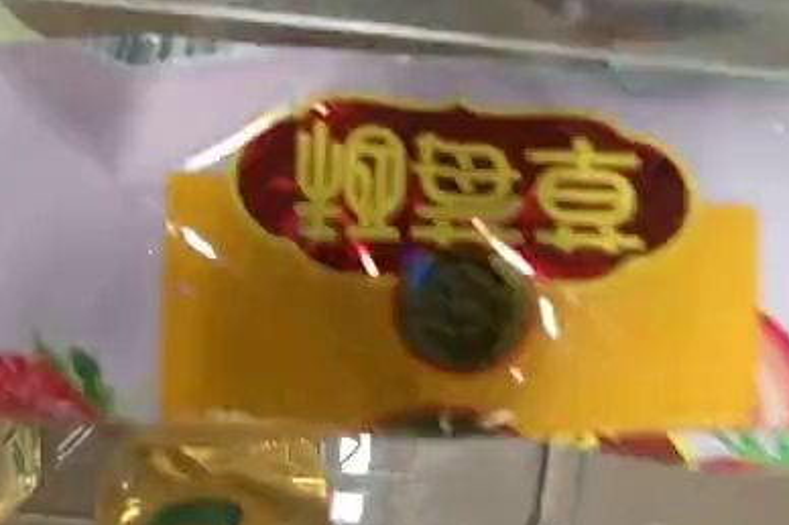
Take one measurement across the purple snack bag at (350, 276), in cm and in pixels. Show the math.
True size ≈ 5.3 cm
Edges: (340, 428), (365, 55)
Size in the image = sqrt((365 - 340)^2 + (428 - 55)^2) = 374 px
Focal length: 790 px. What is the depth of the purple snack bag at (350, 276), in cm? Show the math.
Distance from the camera = focal length * true size / size in the image = 790 * 5.3 / 374 = 11.2 cm
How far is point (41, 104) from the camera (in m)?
0.107
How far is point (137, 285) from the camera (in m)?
0.105
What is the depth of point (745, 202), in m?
0.108
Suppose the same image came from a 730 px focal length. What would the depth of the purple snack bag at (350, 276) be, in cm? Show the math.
Distance from the camera = focal length * true size / size in the image = 730 * 5.3 / 374 = 10.3 cm
